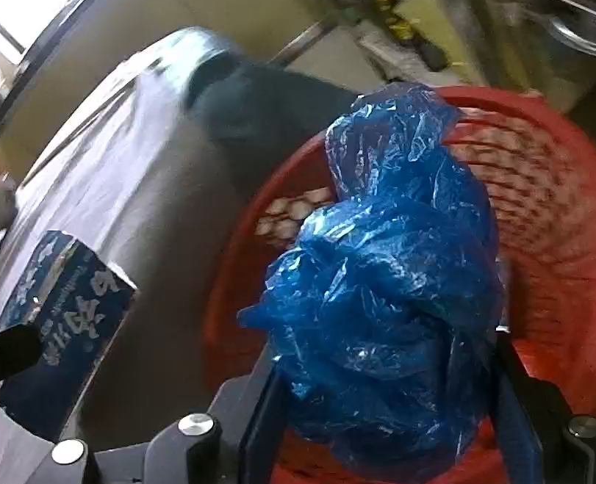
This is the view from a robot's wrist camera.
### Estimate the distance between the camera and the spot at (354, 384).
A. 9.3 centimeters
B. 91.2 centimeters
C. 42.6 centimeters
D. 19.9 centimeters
A. 9.3 centimeters

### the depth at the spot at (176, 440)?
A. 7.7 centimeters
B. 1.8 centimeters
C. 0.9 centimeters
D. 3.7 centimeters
A. 7.7 centimeters

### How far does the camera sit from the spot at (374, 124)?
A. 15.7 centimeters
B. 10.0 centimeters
A. 15.7 centimeters

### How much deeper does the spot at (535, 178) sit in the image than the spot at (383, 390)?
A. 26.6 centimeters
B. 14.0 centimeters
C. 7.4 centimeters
B. 14.0 centimeters

